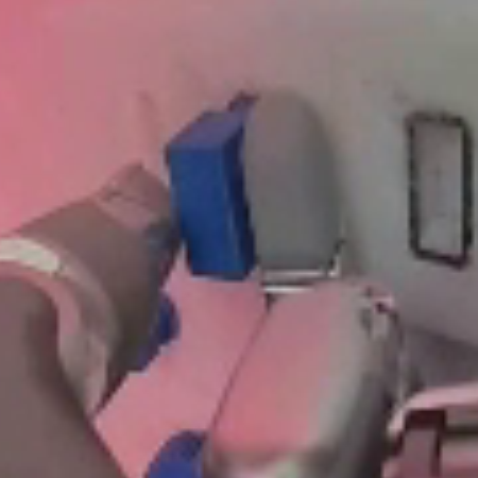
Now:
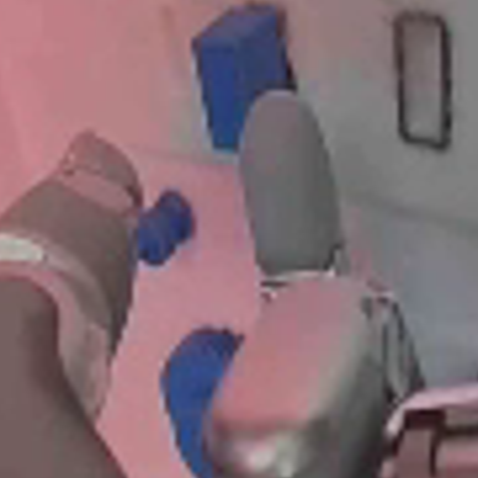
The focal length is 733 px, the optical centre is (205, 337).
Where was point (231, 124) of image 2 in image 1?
[220, 236]
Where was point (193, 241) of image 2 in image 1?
[178, 343]
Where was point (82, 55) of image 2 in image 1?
[56, 141]
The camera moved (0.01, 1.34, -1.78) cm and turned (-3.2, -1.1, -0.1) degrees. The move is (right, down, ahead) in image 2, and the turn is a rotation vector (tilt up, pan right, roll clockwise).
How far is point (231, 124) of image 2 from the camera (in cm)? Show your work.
Match in image 1: (220, 236)
Lens distortion: too large to triangulate
Depth ≈ 15.2 cm
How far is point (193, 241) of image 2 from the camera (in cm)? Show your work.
Match in image 1: (178, 343)
Lens distortion: too large to triangulate
Depth ≈ 22.8 cm
